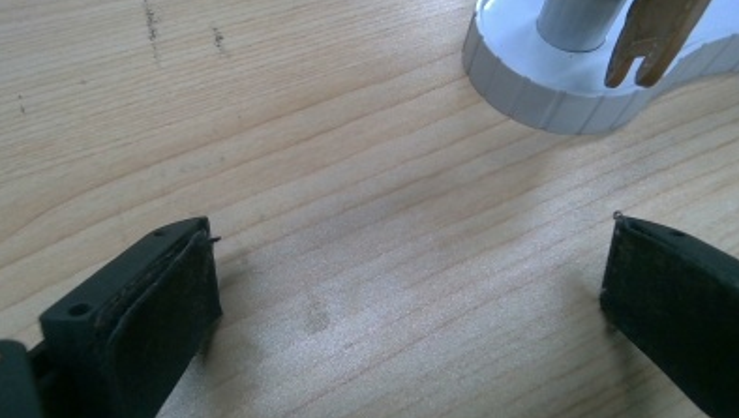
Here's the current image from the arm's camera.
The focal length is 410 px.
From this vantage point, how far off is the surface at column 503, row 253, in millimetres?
103 millimetres.
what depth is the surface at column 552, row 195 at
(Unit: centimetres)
11.0 centimetres.
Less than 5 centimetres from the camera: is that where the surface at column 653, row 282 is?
No.
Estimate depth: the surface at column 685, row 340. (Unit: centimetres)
6.9 centimetres.
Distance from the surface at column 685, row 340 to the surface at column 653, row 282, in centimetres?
1.0 centimetres.
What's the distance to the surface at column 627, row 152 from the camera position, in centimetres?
11.7 centimetres.
